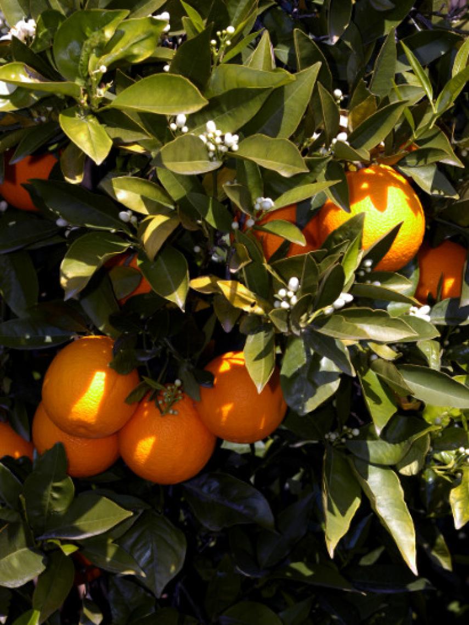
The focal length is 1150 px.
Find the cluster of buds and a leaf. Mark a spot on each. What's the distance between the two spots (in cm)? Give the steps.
Cluster of buds: at (218, 141), depth ≈ 79.4 cm
Leaf: at (389, 507), depth ≈ 89.3 cm
Gap across the image ≈ 30.1 cm
Depth gap = 89.3 - 79.4 = 9.9 cm
Distance = √(gap across the image² + depth gap²) = √(30.1² + 9.9²) = 31.7 cm
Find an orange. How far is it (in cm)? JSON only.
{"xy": [380, 214], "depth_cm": 85.4}
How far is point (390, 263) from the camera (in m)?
0.884
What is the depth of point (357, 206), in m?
0.857
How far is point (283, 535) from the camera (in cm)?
104.4
